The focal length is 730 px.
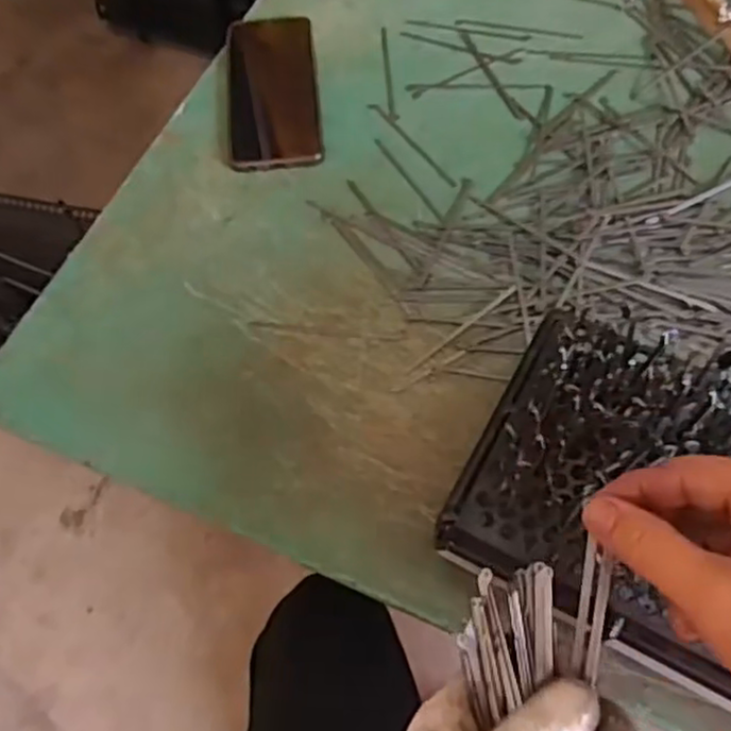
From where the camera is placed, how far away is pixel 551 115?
1.964 feet

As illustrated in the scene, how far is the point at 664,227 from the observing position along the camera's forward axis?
21.29 inches

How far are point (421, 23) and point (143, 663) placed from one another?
2.869 feet

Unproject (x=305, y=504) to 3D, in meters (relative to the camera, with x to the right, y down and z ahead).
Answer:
(-0.038, 0.087, 0.458)

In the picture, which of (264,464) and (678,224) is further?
(678,224)

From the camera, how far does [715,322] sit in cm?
50.1

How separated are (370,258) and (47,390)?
24.4 cm

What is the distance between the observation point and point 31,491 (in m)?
1.093

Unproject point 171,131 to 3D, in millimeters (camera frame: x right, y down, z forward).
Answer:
(-160, -194, 602)

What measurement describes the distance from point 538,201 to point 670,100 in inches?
6.11

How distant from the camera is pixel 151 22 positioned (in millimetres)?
1502

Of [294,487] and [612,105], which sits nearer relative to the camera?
[294,487]

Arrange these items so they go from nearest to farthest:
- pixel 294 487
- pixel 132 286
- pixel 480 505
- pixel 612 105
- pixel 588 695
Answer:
pixel 588 695
pixel 480 505
pixel 294 487
pixel 132 286
pixel 612 105

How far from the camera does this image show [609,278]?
1.693 ft

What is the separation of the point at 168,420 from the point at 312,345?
110 millimetres

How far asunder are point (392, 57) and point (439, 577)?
0.446m

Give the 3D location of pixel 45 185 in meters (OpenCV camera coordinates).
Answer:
(-0.639, -0.359, 1.452)

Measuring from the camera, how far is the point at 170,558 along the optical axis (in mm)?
1053

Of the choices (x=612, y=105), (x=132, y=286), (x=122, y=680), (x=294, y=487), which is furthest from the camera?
(x=122, y=680)

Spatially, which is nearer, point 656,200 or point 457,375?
point 457,375

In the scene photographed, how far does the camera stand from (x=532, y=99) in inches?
23.85

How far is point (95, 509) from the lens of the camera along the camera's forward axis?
3.578ft

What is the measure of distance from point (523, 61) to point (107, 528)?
849 millimetres
